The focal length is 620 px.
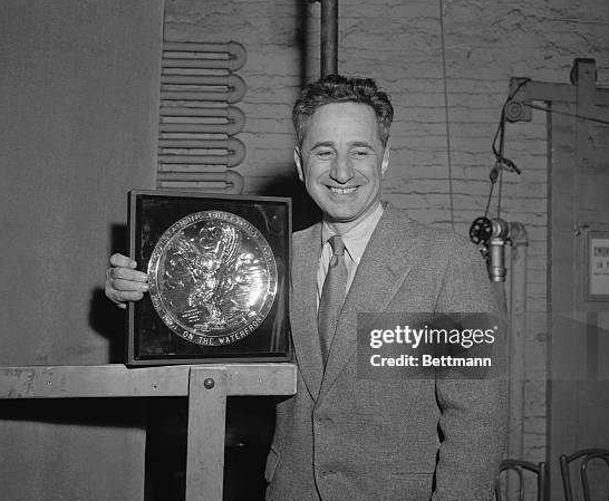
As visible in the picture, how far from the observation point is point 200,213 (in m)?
1.29

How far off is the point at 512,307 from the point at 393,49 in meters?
1.50

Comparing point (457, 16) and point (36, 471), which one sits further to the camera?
point (457, 16)

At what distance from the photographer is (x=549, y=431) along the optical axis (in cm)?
328

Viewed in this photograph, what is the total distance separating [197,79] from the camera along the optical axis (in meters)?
3.25

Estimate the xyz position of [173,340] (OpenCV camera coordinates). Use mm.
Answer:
(-266, 183, 1259)

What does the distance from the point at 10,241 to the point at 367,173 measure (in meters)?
0.98

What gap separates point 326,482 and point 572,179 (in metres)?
2.51

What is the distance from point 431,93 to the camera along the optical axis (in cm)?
331

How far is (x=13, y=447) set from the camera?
1700mm

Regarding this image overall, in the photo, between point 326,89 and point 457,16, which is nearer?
point 326,89

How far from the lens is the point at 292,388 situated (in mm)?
1233

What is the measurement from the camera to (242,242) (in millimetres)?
1319

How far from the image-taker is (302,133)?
5.20 feet

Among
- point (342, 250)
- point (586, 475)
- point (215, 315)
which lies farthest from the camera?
point (586, 475)

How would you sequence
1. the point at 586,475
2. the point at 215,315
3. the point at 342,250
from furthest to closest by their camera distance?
the point at 586,475 → the point at 342,250 → the point at 215,315

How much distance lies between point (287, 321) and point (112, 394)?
0.38 meters

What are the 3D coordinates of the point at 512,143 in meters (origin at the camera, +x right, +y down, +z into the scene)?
(1.11, -0.57, 3.34)

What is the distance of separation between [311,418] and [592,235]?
242cm

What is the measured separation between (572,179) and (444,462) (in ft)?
7.93

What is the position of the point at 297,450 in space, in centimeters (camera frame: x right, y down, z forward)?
(-2, 48, 150)

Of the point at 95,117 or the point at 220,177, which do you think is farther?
the point at 220,177

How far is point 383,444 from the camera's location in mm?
1420
